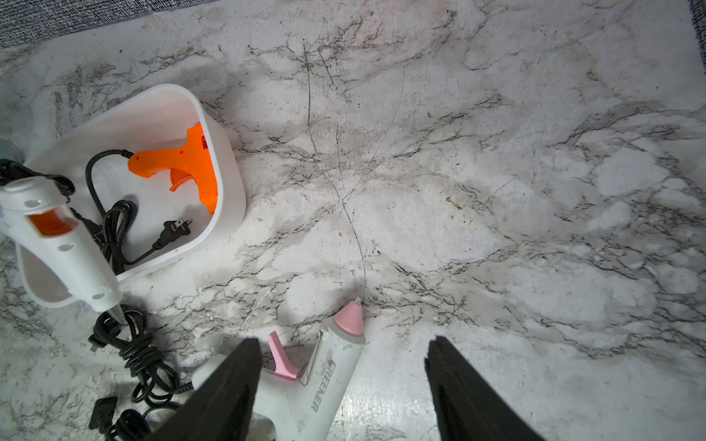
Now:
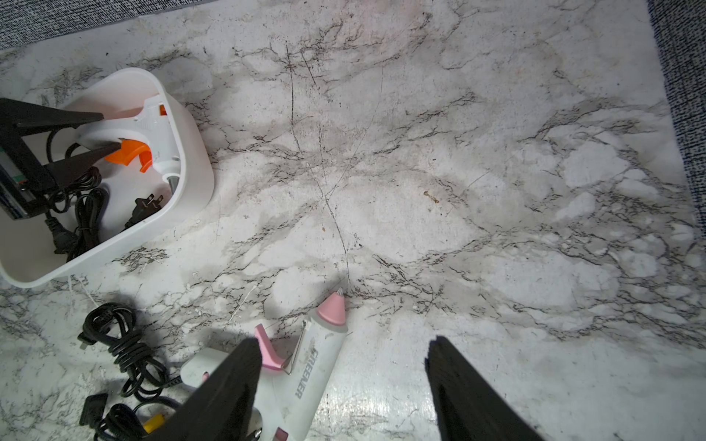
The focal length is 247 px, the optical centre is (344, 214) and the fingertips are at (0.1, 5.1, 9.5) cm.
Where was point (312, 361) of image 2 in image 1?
[329, 373]
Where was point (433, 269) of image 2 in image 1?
[455, 279]
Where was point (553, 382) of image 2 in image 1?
[584, 402]
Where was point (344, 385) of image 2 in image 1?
[360, 397]
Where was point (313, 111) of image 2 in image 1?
[331, 112]
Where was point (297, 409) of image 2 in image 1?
[313, 423]
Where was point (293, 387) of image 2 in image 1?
[309, 399]
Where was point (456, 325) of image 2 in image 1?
[479, 338]
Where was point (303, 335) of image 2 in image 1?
[319, 345]
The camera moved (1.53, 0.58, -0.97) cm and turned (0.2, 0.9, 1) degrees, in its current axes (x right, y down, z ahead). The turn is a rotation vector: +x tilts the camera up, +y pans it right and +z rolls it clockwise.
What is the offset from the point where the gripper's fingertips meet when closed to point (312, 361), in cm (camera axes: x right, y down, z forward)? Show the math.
Same point in image 1: (329, 373)
Lens distortion: small
Corrected for the turn = (329, 373) rotated by (-0.2, -0.9, -1) degrees = (328, 375)
Parallax in x = 328 − 312 = 16 px
Pixels from centre = 328 − 344 = -16 px
Depth = (focal length × move right − pixels from centre × move ahead) / parallax = (247 × 1.53 − (-16) × (-0.97)) / 16 = (377.91 − 15.52) / 16 = 362.39 / 16 = 22.6 cm
Right of the camera ≈ -2.9 cm
Down from the camera ≈ 12.5 cm
From the fingertips = (right, down, depth) − fingertips = (-2.9, 12.5, 22.6) − (0.1, 5.1, 9.5) = (-3.0, 7.4, 13.1) cm
Between the fingers? no
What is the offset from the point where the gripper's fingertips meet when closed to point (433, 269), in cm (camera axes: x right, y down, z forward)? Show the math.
Same point in image 1: (455, 279)
Lens distortion: small
Corrected for the turn = (455, 279) rotated by (-0.2, -0.9, -1) degrees = (452, 278)
Parallax in x = 452 − 433 = 19 px
Pixels from centre = 452 − 344 = 108 px
Depth = (focal length × move right − pixels from centre × move ahead) / parallax = (247 × 1.53 − 108 × (-0.97)) / 19 = (377.91 − (-104.76)) / 19 = 482.67 / 19 = 25.4 cm
Right of the camera ≈ 9.2 cm
Down from the camera ≈ 5.2 cm
From the fingertips = (right, down, depth) − fingertips = (9.2, 5.2, 25.4) − (0.1, 5.1, 9.5) = (9.1, 0.1, 15.9) cm
Between the fingers? no
